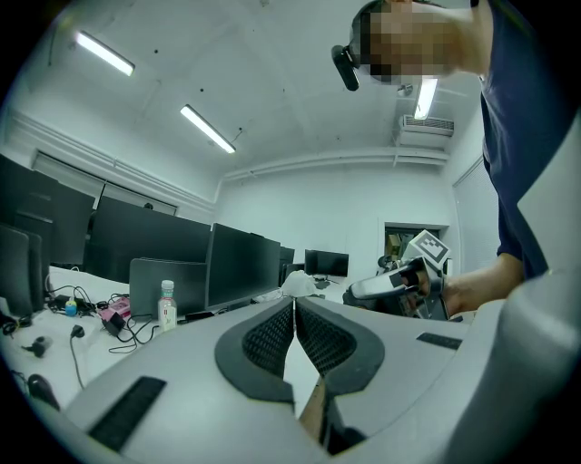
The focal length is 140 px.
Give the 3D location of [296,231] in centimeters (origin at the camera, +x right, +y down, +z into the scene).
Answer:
(11.6, 0.4, 254.5)

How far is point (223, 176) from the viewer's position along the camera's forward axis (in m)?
3.31

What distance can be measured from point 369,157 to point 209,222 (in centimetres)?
402.8

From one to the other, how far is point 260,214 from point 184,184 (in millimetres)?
1887

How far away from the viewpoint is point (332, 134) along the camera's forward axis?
7.546ft

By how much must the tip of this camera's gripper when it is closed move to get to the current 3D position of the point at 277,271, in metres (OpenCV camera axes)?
(-0.093, 0.213, 0.772)

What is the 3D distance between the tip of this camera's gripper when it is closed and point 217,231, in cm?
45.4

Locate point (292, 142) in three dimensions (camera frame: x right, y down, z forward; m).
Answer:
(0.056, -1.933, 2.666)

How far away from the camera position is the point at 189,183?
2620 mm

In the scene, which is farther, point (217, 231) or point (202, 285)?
point (202, 285)

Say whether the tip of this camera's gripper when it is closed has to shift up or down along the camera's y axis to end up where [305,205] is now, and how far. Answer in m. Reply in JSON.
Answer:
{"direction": "up", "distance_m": 0.558}

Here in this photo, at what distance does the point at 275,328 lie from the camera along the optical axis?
7.8cm

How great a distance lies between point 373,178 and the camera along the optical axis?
2163 mm

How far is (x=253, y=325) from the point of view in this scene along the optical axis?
0.07 metres

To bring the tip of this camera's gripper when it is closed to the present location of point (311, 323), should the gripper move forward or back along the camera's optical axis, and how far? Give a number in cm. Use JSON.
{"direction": "back", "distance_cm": 2.8}

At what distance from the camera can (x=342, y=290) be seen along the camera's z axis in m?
1.53

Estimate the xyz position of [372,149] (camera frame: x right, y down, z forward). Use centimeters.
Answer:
(136.5, -136.8, 186.1)

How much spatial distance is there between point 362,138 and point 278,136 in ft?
5.64

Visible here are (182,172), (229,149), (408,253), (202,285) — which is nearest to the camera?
(408,253)

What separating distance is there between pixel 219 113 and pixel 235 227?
2458 mm

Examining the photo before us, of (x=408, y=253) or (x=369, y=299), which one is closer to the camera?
(x=369, y=299)

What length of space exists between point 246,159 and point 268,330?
386.7cm

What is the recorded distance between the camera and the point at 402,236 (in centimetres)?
199.0

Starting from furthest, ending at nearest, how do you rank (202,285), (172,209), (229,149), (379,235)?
(172,209) → (229,149) → (379,235) → (202,285)

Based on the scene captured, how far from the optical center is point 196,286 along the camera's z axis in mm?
519

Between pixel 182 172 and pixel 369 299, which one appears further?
pixel 182 172

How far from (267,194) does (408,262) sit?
3.07m
